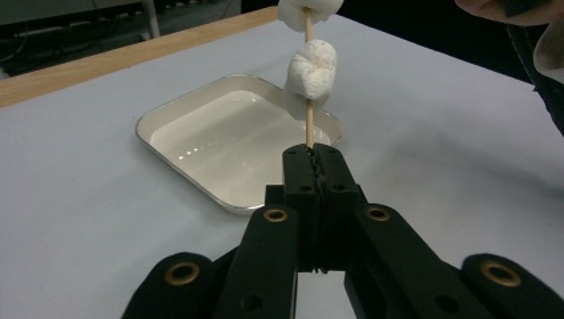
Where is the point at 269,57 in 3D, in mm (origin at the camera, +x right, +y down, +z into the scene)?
(-18, -144, 407)

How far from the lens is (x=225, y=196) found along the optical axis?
0.755 feet

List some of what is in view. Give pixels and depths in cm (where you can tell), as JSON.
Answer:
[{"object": "thin wooden skewer", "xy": [307, 125]}, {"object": "shallow white tray", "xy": [173, 116], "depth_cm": 28.7}]

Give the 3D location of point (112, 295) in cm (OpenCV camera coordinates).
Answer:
(-10.2, 8.2, 17.3)

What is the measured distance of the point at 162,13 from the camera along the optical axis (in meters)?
2.022

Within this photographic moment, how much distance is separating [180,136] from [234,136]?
0.168 feet

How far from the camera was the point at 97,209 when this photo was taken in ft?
0.699

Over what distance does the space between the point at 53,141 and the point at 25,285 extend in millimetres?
135

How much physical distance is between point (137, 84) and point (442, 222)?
0.342 meters

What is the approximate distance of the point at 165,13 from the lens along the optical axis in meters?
2.029

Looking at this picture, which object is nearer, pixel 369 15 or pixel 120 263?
pixel 120 263

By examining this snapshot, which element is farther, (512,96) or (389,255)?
(512,96)

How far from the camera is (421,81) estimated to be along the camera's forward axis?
400 mm

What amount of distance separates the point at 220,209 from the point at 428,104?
29.1cm

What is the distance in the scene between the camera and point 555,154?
0.310m

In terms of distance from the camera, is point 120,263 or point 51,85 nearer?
point 120,263

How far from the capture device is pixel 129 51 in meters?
0.427

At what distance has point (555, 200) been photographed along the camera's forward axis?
10.40 inches
